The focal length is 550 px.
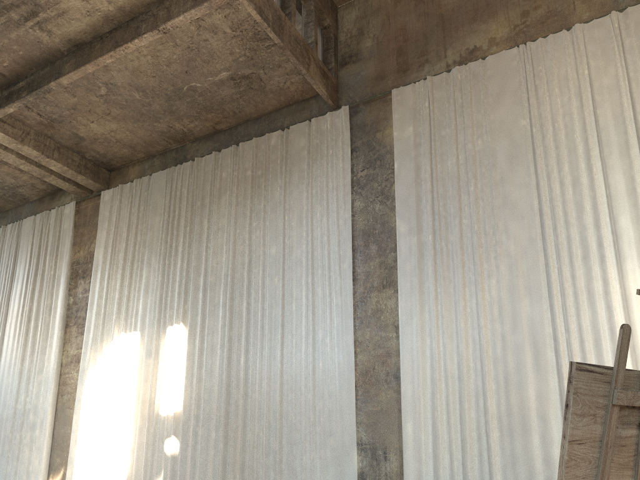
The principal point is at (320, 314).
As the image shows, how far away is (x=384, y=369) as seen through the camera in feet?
32.8

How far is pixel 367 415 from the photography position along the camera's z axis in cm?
994

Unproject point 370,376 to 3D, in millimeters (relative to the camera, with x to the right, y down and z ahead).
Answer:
(937, 1146, 10103)

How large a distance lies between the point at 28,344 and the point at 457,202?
40.3ft

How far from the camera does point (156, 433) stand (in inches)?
479

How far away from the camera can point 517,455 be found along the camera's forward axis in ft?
27.5

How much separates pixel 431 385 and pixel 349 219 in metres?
3.76

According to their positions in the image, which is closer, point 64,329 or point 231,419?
point 231,419

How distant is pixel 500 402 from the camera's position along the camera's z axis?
8.71 metres

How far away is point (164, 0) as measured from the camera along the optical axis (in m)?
9.89

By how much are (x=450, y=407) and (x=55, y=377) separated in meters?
10.6

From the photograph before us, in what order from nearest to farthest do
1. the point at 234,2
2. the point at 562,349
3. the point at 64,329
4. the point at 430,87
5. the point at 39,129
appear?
the point at 562,349, the point at 234,2, the point at 430,87, the point at 39,129, the point at 64,329

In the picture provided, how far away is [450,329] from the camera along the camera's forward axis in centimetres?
940

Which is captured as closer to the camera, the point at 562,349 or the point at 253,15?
the point at 562,349

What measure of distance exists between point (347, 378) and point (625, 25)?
7639 millimetres

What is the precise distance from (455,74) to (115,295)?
948 centimetres

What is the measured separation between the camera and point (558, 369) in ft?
27.7

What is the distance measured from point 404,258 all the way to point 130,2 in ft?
22.3

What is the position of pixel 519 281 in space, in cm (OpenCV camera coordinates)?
(327, -54, 900)

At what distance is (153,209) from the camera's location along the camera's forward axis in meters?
14.0

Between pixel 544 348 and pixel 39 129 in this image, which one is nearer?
pixel 544 348

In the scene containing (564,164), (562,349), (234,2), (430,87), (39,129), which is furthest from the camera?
(39,129)

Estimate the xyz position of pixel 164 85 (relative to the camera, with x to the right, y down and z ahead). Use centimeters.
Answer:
(-342, -503, 1208)
